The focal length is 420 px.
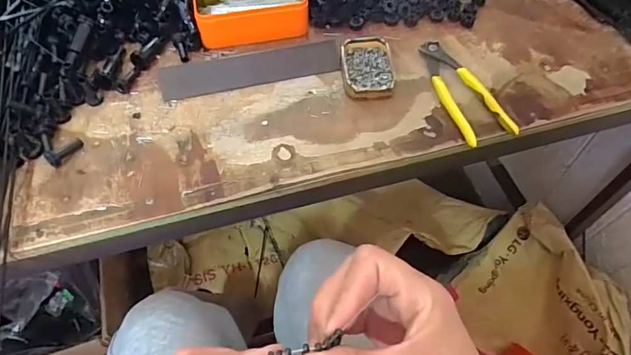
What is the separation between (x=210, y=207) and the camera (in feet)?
1.419

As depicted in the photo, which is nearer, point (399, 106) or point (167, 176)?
point (167, 176)

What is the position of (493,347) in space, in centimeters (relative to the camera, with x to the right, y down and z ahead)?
(41.1, 39.3, 98.0)

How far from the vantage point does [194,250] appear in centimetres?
114.2

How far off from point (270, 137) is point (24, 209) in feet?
0.847

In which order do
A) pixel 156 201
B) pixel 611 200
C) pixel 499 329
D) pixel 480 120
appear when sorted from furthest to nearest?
pixel 499 329
pixel 611 200
pixel 480 120
pixel 156 201

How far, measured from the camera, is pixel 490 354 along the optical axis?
99.1 cm

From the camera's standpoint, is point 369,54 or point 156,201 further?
point 369,54

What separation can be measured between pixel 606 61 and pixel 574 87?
69 mm

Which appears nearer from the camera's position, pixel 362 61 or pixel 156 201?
pixel 156 201

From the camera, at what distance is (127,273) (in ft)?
3.485

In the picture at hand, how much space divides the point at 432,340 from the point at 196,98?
40.0cm

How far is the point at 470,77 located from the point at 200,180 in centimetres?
32.8

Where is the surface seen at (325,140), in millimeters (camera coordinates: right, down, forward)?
(11, -42, 475)

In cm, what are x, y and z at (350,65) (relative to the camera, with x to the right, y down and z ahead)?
(4.3, -13.8, 52.3)

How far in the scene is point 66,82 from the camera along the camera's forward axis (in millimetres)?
490

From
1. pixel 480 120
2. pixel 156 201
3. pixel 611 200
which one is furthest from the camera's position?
pixel 611 200

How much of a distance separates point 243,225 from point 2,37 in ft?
2.550

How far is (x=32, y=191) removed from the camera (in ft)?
1.439

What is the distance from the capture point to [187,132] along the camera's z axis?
1.572 feet

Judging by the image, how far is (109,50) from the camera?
54.1 cm

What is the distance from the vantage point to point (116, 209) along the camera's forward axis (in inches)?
16.75

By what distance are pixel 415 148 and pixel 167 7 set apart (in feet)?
1.223
